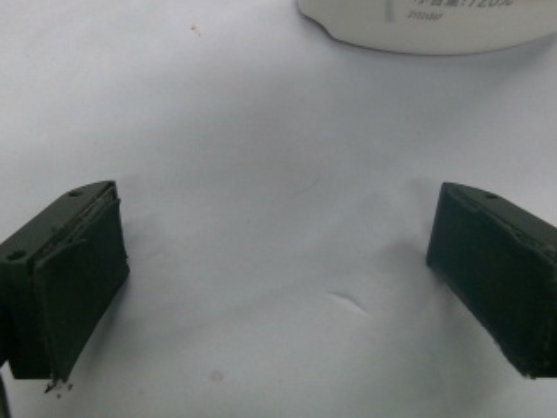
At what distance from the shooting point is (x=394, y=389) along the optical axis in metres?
0.092

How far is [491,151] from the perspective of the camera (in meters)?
0.122

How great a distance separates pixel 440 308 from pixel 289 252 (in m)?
0.041

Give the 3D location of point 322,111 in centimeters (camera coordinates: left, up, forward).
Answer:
(-1.4, 3.1, 12.3)

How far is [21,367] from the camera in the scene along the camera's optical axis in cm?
6.2

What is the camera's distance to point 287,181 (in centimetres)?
11.2

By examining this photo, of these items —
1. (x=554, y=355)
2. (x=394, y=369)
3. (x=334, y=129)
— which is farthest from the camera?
(x=334, y=129)

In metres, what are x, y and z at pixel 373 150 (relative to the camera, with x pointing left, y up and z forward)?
(-0.029, 0.018, 0.119)

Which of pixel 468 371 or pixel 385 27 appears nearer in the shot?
pixel 468 371

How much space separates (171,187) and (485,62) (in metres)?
0.116

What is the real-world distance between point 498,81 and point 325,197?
0.076 meters

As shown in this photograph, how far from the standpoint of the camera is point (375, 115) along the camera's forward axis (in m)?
0.124

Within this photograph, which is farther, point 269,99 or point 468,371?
point 269,99

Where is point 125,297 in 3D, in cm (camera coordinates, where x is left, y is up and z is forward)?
(3.9, -2.3, 9.5)

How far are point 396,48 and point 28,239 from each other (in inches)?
4.95

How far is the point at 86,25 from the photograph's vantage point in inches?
5.19

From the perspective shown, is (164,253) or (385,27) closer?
(164,253)

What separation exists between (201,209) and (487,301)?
72mm

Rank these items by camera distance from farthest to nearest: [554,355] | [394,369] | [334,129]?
[334,129] → [394,369] → [554,355]

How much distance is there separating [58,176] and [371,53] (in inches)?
4.34

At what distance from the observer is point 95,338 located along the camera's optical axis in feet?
0.298

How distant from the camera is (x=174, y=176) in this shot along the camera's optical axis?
4.34 inches

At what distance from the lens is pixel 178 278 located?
0.098 metres
